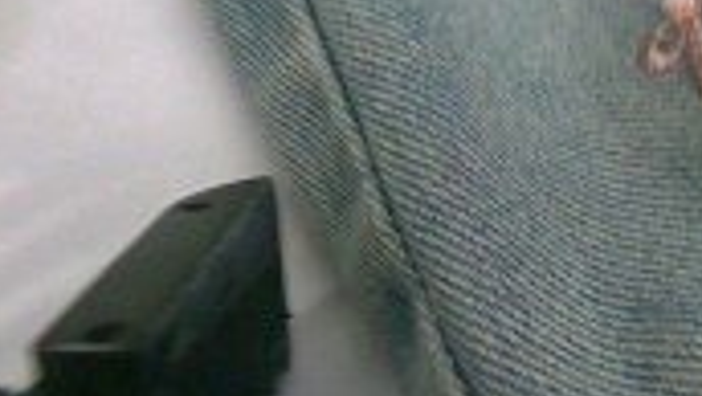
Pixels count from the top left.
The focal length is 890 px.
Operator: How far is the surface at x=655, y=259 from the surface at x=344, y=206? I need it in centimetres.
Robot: 3.6 centimeters.
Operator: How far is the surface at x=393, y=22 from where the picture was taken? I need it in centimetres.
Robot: 11.1 centimeters.
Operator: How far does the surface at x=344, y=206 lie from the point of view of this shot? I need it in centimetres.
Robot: 10.2 centimeters.
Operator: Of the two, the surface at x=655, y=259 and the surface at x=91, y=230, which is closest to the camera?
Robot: The surface at x=655, y=259.
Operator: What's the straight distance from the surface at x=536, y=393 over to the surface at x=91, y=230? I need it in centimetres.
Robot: 6.2 centimeters.
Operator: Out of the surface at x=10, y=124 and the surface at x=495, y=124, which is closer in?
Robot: The surface at x=495, y=124.
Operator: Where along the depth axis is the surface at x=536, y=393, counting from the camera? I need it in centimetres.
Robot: 8.8 centimeters.
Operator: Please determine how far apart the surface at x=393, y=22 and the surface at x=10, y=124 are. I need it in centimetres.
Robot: 5.4 centimeters.
